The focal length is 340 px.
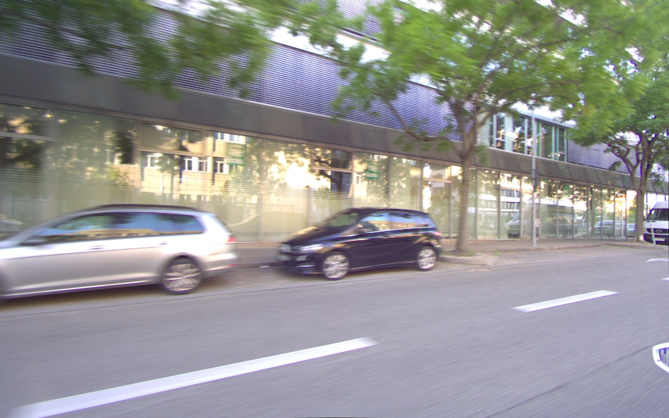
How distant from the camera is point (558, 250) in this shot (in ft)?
45.3

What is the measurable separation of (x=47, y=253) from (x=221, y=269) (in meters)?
2.52

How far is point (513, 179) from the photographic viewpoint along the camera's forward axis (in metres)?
20.8

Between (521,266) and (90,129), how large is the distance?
12585 mm

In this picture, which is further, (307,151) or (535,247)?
(535,247)

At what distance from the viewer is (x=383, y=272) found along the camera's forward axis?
8.19 meters

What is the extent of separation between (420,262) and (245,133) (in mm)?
6996

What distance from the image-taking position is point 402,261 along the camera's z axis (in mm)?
8667

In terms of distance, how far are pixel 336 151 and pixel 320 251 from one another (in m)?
7.58

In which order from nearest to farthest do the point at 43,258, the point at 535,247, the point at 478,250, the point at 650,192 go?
the point at 43,258 < the point at 478,250 < the point at 535,247 < the point at 650,192

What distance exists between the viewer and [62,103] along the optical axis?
9000 mm

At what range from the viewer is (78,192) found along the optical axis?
30.2ft

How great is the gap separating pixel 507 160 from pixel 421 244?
35.3 ft

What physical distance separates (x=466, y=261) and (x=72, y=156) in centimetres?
1124

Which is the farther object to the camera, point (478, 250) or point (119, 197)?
point (478, 250)

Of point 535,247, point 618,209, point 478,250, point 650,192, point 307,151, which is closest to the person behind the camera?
point 478,250

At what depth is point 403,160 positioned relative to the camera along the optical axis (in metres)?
15.2

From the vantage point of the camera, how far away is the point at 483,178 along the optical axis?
709 inches

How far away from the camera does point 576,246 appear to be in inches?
624

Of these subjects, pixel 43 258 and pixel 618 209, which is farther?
pixel 618 209

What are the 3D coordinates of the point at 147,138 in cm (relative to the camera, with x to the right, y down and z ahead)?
(-564, -211, 1023)

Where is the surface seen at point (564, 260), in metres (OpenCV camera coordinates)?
(7.31, 1.51, 11.02)

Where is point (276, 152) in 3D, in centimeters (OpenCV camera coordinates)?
(-215, -203, 1227)
